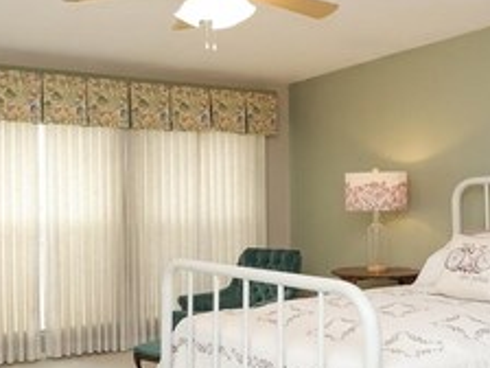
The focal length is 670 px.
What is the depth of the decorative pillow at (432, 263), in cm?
371.1
